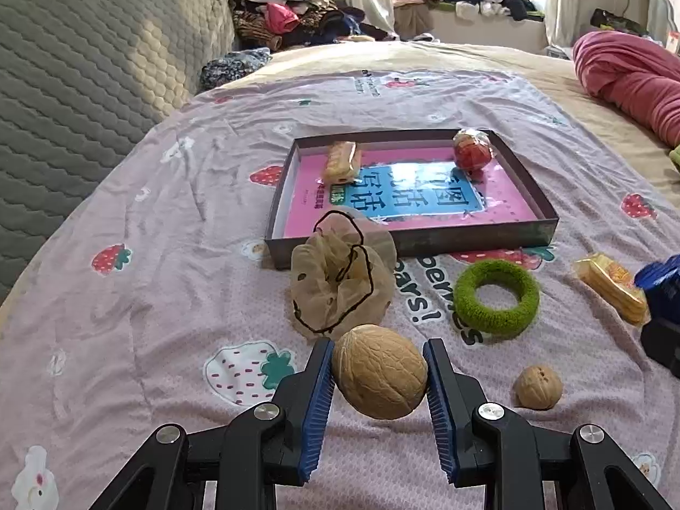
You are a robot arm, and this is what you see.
### Depth relative to the camera, the walnut vs the wrapped biscuit: closer or farther?
Closer.

### quick one: in the image, would the wrapped biscuit go down or up to get to the yellow snack pack?
Down.

### hey, in this photo is the yellow snack pack on the left or right side of the beige scrunchie?
Right.

### Someone wants to drag the wrapped biscuit to the yellow snack pack. Do they drag it right or left in the picture?
Right.

### The walnut stays put; if you carried the dark tray at x=529, y=193 there, would you move it right or left across the image?
Left.

